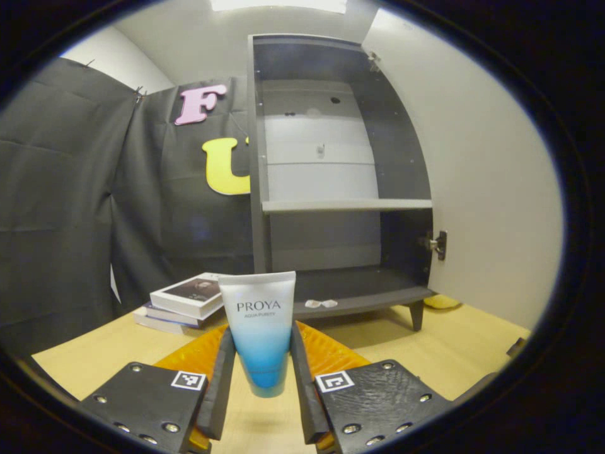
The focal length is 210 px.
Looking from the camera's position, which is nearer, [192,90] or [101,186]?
[101,186]

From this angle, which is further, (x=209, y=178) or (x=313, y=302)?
(x=209, y=178)

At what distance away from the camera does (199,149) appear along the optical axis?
0.804 metres

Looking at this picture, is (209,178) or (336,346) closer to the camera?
(336,346)

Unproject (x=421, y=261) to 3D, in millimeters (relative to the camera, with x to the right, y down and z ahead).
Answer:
(294, 92, 423)

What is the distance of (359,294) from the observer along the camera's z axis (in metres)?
0.394

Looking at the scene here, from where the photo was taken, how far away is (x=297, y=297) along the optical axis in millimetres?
389

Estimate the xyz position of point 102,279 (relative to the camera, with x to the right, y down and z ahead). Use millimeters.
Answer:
(-900, 286, 546)

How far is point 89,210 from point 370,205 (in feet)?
3.517

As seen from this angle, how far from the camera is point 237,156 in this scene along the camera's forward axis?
825 mm

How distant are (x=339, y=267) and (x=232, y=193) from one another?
55.3 cm

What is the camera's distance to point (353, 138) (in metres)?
0.652

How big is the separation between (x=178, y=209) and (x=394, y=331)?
0.965 metres

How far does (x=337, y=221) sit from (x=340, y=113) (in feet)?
1.546

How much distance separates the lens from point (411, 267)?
18.24 inches

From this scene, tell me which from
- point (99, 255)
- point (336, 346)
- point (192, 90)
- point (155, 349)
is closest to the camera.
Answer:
point (336, 346)

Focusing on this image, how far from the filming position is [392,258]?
1.873 ft

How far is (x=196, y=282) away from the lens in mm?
536

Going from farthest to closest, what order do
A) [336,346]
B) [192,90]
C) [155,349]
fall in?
1. [192,90]
2. [155,349]
3. [336,346]

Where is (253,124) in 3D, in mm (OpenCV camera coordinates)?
(-81, -213, 315)

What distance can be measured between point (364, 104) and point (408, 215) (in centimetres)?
49.6

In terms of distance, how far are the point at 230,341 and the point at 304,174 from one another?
0.595 m

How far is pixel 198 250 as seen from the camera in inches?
31.29
